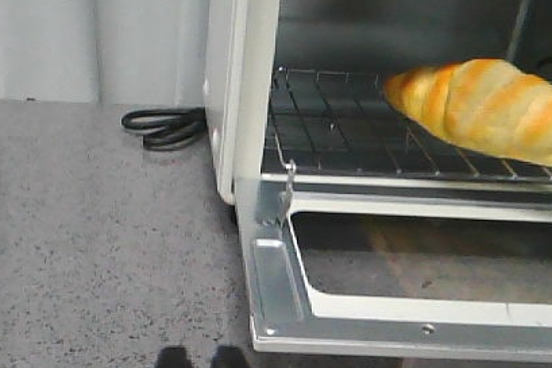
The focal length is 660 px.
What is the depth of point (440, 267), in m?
0.44
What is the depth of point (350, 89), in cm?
60.9
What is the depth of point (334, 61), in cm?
60.3
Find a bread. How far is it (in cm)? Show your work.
Pixel: (482, 105)
Edge pixels: (499, 157), (522, 72)
Size in pixels = √((522 - 499)² + (157 - 72)²) = 88 px
Physical size ≈ 5.2 cm
Distance from the camera = focal length × physical size / size in pixels = 660 × 5.2 / 88 = 39.0 cm
